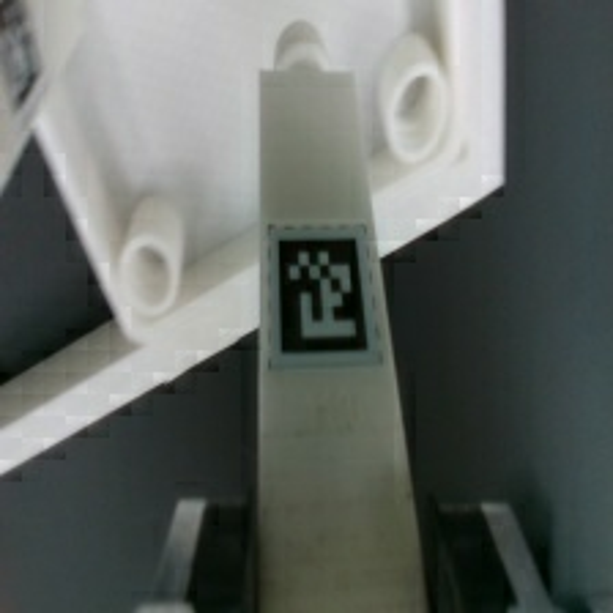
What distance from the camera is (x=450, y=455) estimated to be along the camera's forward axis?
1.301 ft

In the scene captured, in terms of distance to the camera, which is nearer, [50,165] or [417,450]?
[50,165]

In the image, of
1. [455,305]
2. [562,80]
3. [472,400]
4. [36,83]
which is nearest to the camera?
[36,83]

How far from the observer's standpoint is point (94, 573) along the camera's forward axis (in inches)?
15.70

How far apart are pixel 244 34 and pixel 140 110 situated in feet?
0.214

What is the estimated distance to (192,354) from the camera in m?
0.284

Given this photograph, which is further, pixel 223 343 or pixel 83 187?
pixel 223 343

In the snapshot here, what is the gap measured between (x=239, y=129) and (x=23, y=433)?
19.0 centimetres

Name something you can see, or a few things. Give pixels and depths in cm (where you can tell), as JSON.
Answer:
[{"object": "tabletop", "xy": [220, 124], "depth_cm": 25.7}, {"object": "held leg", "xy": [329, 329]}]

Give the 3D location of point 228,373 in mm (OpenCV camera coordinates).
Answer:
(-64, 31, 333)

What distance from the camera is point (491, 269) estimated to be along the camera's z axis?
0.324m

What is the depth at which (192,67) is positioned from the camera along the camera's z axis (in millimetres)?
244

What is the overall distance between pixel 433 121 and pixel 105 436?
277 mm

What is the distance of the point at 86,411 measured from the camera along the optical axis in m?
0.293

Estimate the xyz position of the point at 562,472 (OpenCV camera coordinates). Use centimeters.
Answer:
(24.6, 9.4, 42.4)

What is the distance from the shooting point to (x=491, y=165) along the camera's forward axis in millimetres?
257

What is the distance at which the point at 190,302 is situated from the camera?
0.268m

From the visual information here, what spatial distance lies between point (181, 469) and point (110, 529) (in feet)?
0.249
